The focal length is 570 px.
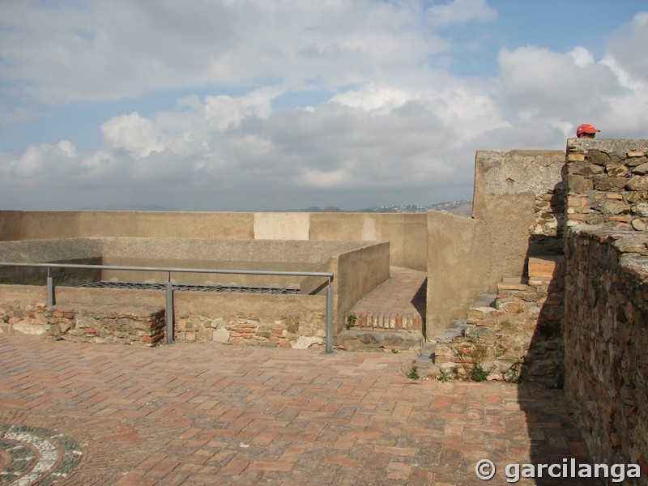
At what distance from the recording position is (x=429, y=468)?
12.3 feet

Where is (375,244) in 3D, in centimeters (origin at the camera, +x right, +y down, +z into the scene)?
(90, 2, 994)

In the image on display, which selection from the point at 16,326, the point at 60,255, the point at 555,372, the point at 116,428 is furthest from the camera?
the point at 60,255

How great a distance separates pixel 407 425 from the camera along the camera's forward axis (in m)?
4.52

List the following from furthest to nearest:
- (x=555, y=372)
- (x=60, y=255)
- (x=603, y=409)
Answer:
(x=60, y=255) > (x=555, y=372) > (x=603, y=409)

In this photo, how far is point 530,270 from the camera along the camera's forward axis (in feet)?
18.6

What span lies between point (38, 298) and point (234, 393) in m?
3.97

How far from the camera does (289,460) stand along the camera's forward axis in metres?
3.92

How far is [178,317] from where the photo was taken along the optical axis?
746 cm

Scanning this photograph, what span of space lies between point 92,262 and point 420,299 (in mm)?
6202

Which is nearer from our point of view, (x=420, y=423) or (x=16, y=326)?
(x=420, y=423)

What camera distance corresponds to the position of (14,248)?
9547 mm

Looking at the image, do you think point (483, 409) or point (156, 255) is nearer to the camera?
point (483, 409)

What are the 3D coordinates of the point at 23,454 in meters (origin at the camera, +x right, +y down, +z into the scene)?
(-2.11, 1.49, 3.99)

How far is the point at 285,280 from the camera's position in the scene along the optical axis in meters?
9.55

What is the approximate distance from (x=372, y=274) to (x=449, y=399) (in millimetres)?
4377

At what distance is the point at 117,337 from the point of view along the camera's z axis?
23.8ft

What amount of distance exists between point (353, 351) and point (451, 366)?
5.12ft

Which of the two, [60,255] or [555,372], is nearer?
[555,372]

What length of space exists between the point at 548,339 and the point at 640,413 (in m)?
3.07

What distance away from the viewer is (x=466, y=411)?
4.85 metres

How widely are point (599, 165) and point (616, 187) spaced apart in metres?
0.25

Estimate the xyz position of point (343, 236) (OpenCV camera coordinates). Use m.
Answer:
(0.42, -0.15, 12.10)
